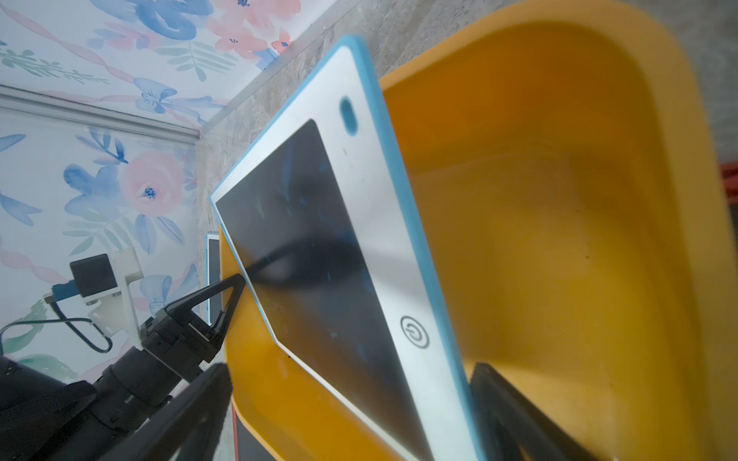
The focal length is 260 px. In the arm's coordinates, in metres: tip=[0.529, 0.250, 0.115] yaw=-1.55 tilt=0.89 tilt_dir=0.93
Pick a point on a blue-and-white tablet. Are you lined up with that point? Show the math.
Blue-and-white tablet: pixel (313, 204)
Going straight down, the gripper lands at: (388, 360)
Offset right in the picture ≈ -0.026 m
Offset up in the picture ≈ 0.062 m
Picture right, in the arm's axes = (cos(yaw), sin(yaw)) = (cos(-1.55), sin(-1.55)) = (0.021, -1.000)
Picture up, in the arm's axes = (-sin(yaw), cos(yaw)) = (1.000, 0.021)
Move = offset right * picture right + offset up * picture up = -0.026 * (0.021, -1.000) + 0.062 * (1.000, 0.021) = (0.061, 0.027) m
Goal = tip + move = (0.529, 0.250) + (0.061, 0.027) = (0.590, 0.277) m
Distance to move = sqrt(0.061^2 + 0.027^2) = 0.067 m
Lined up (within 0.02 m)? 0.067 >= 0.02, so no
